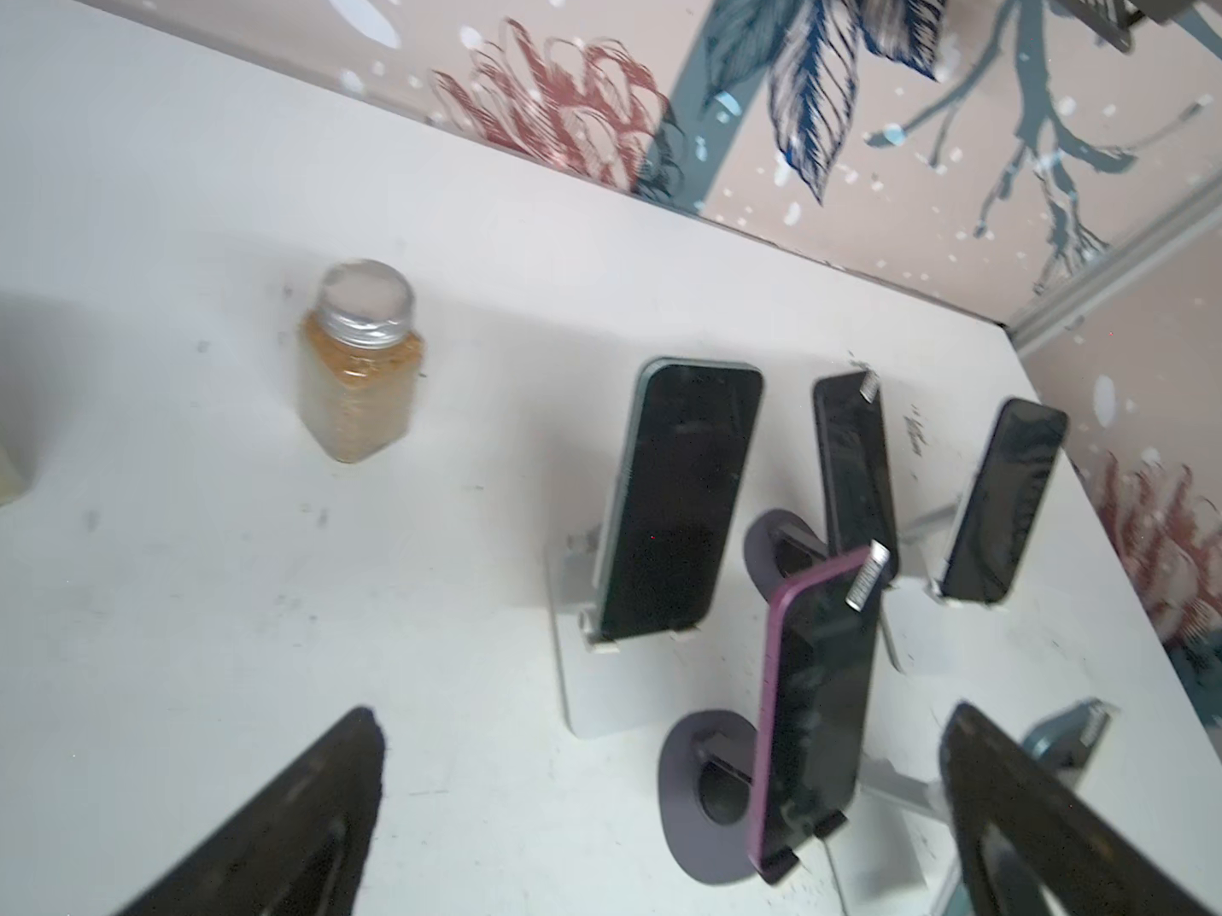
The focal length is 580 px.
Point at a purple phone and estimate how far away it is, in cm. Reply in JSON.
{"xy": [818, 633], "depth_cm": 25.7}
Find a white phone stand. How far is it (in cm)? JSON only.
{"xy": [624, 682], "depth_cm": 35.0}
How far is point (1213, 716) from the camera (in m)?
0.638
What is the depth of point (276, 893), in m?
0.069
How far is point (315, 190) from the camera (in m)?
0.438
